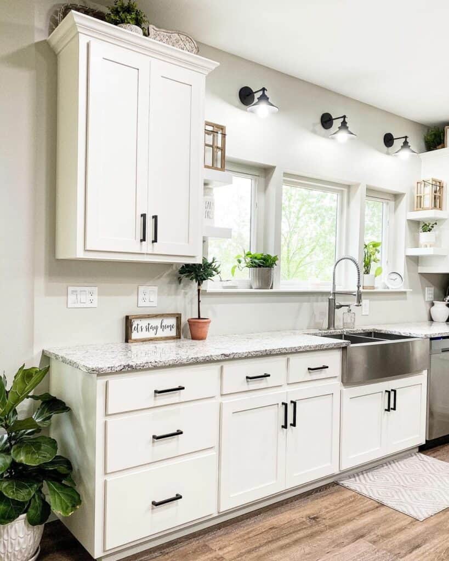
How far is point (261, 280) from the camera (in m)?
3.162
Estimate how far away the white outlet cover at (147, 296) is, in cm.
267.4
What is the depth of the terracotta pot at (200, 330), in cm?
270.9
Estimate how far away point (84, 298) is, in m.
2.453
